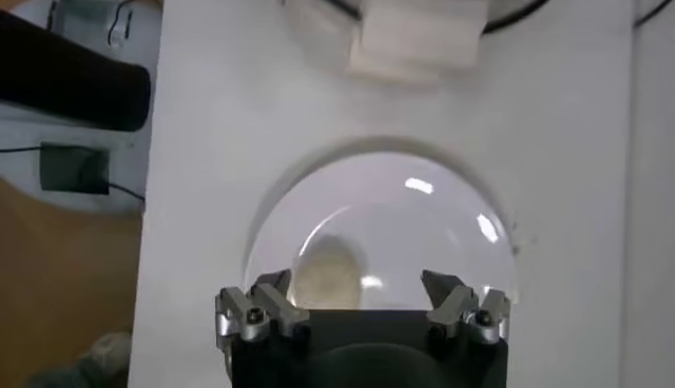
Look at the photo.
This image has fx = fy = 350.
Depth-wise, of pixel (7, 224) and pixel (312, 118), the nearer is pixel (312, 118).
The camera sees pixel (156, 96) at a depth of 0.368 m.
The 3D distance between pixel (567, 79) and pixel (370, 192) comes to 0.267 m.
